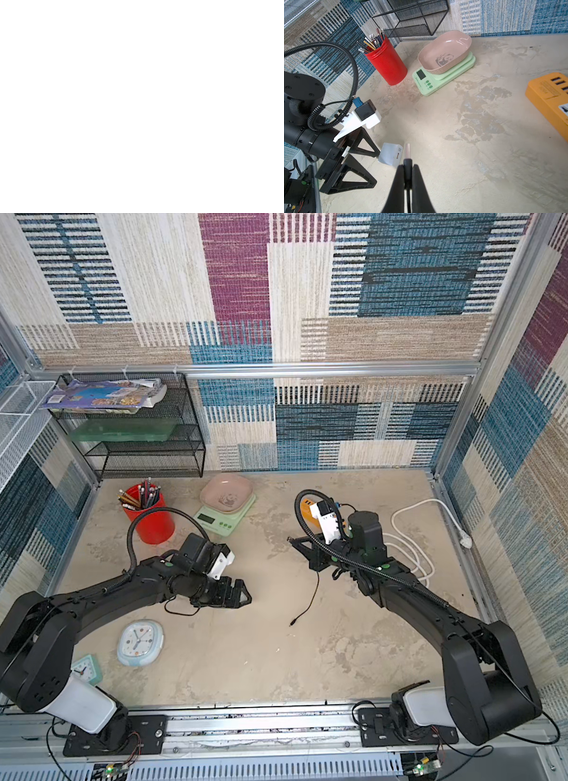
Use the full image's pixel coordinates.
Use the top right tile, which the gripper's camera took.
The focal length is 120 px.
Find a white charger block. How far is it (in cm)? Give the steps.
Location: (390, 154)
Edges: (380, 150), (401, 157)
Apparent size = √((401 − 380)² + (157 − 150)²) = 22 px
True size ≈ 6.0 cm
Depth = focal length × true size / apparent size = 120 × 6.0 / 22 = 32.7 cm
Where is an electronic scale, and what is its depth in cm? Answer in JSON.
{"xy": [436, 80], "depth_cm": 37.4}
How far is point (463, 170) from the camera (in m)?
0.236
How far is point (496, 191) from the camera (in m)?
0.197
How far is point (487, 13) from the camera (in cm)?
38.0
